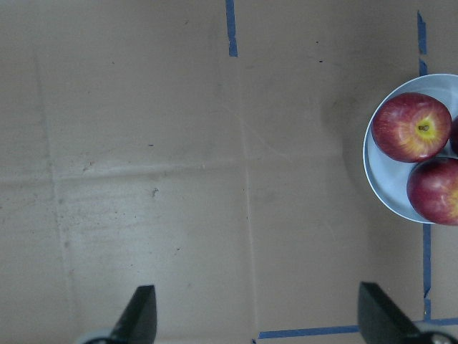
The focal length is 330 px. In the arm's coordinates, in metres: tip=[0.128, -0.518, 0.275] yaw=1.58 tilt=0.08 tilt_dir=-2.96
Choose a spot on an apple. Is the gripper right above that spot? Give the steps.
Apple: at (411, 128)
Spot straight below the gripper: (243, 209)
Error right in the image: about 0.178 m
Error up in the image: about 0.093 m
Image right, in the arm's axes = (cos(yaw), sin(yaw)) = (cos(1.58), sin(1.58)) = (-0.009, 1.000)
Image up, in the arm's axes = (-sin(yaw), cos(yaw)) = (-1.000, -0.009)
Move = error right * image right + error up * image up = 0.178 * (-0.009, 1.000) + 0.093 * (-1.000, -0.009) = (-0.095, 0.177) m
Goal = tip + move = (0.128, -0.518) + (-0.095, 0.177) = (0.033, -0.341) m
Length of the move = sqrt((-0.095)^2 + 0.177^2) = 0.201 m
Lined up (within 0.02 m)? 0.201 >= 0.02, so no
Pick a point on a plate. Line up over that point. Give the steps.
Plate: at (387, 175)
Spot straight below the gripper: (243, 209)
Error right in the image: about 0.181 m
Error up in the image: about 0.041 m
Image right, in the arm's axes = (cos(yaw), sin(yaw)) = (cos(1.58), sin(1.58)) = (-0.009, 1.000)
Image up, in the arm's axes = (-sin(yaw), cos(yaw)) = (-1.000, -0.009)
Move = error right * image right + error up * image up = 0.181 * (-0.009, 1.000) + 0.041 * (-1.000, -0.009) = (-0.043, 0.181) m
Goal = tip + move = (0.128, -0.518) + (-0.043, 0.181) = (0.085, -0.337) m
Length of the move = sqrt((-0.043)^2 + 0.181^2) = 0.186 m
Lined up already (within 0.02 m)? 0.186 >= 0.02, so no
